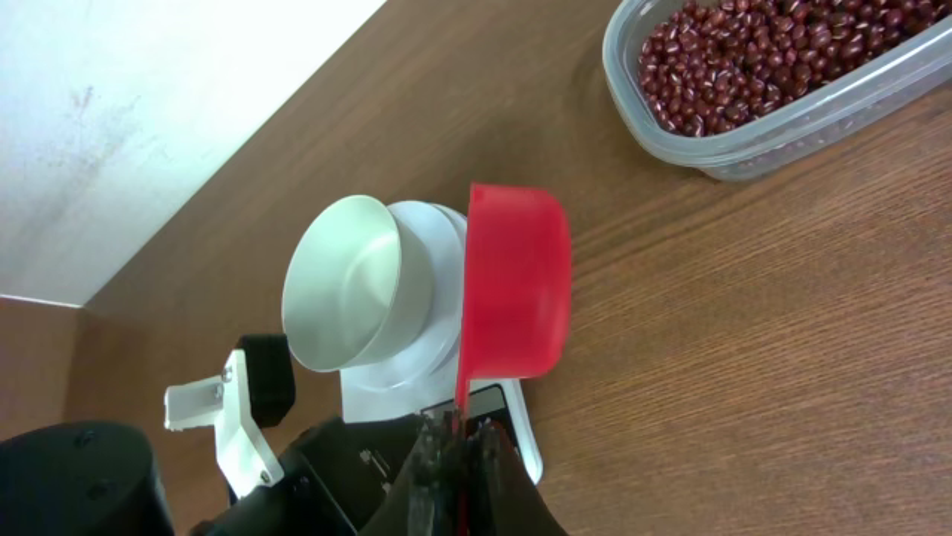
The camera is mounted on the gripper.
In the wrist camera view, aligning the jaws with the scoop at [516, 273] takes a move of 0.4 in to the right and 1.2 in up.
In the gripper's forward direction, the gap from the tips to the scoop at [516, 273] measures 0.7 in.
